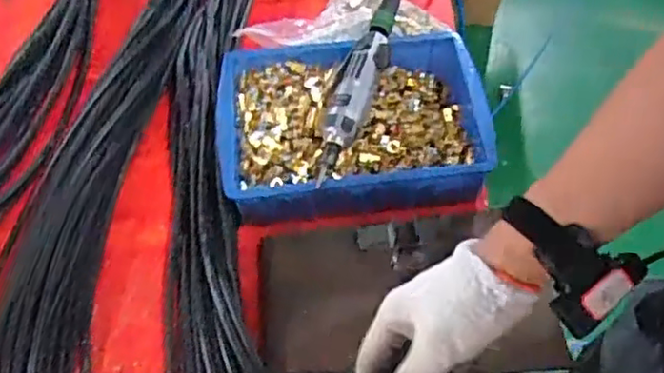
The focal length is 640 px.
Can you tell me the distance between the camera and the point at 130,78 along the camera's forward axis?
872mm

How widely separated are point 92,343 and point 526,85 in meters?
1.544

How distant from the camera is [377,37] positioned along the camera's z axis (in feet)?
2.403

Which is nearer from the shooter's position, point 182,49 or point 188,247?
point 188,247

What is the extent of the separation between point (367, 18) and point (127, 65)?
33.9 centimetres

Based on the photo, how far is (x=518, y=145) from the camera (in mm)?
1731

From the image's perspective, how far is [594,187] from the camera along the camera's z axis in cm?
44.0

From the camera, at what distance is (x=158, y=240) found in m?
0.754

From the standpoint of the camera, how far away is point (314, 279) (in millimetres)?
699

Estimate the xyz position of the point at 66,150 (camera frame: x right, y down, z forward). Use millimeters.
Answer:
(-320, -44, 793)

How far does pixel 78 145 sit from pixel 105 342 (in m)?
0.256

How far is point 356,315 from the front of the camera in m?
0.672

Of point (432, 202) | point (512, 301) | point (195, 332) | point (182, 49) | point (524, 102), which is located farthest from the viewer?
point (524, 102)

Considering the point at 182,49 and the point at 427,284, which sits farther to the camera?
the point at 182,49

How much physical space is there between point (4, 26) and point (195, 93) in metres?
0.323

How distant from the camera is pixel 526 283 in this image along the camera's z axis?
437 mm

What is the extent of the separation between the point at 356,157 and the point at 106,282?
0.301 metres

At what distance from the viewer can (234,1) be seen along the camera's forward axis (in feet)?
2.946

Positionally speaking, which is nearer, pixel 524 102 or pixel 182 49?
pixel 182 49

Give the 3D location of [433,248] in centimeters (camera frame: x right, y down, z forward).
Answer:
(11.1, 6.7, 69.9)

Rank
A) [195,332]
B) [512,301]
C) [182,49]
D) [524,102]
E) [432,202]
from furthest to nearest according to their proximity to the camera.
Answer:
[524,102] > [182,49] > [432,202] > [195,332] > [512,301]

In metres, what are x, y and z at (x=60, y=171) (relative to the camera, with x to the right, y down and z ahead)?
(-0.319, -0.018, 0.777)

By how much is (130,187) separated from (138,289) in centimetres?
14.6
